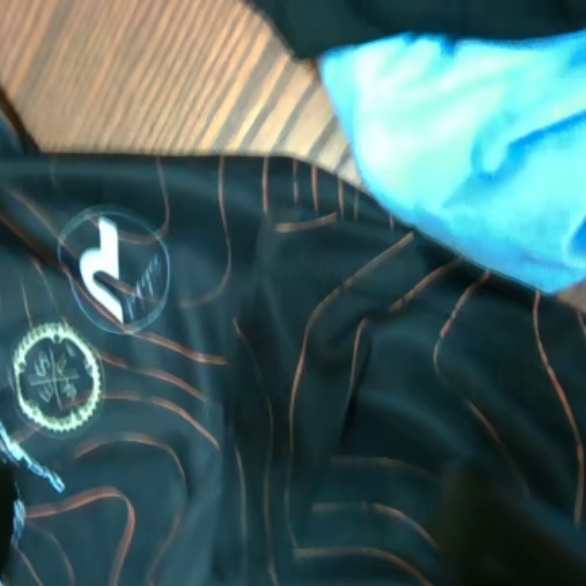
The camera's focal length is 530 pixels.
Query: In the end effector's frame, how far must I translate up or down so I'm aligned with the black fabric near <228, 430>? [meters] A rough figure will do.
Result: down by 0.05 meters
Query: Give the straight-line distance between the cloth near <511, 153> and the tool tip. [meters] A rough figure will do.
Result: 0.10 meters
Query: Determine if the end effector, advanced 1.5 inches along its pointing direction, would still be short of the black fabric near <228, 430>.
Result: yes
